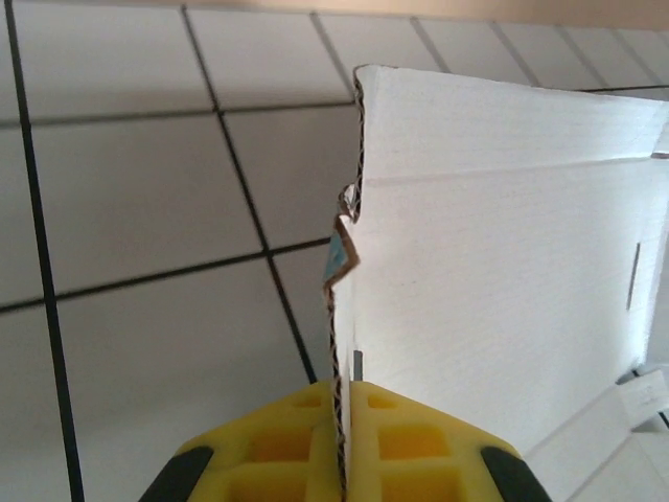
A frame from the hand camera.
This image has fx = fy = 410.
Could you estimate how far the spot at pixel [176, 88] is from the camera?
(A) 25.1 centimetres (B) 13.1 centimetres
(A)
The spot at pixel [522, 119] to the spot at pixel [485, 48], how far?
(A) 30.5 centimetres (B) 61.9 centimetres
(A)
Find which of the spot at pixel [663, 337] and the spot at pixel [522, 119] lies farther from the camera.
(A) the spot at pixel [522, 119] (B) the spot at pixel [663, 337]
(B)
